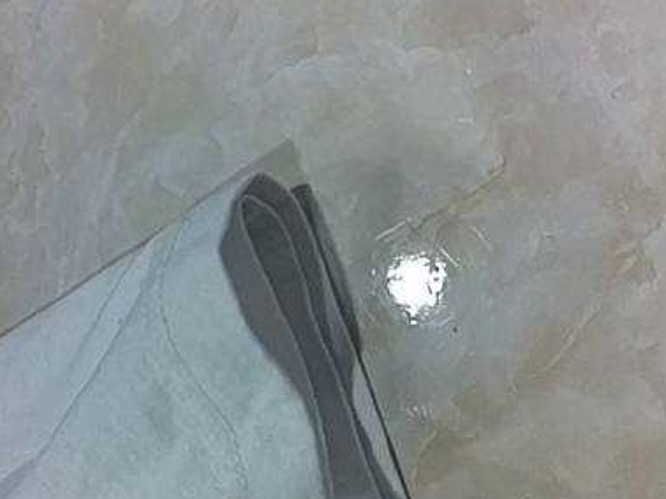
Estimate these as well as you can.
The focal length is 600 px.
(1) depth of the point at 101,50
Use millimetres. Digits only.
Solution: 192
(2) What is the depth value of the point at 50,415, in millimetres? Digits only.
Solution: 188
(3) Please determine how far apart the point at 50,415 and the point at 494,182 are. Use millimetres. Digits only.
Solution: 163
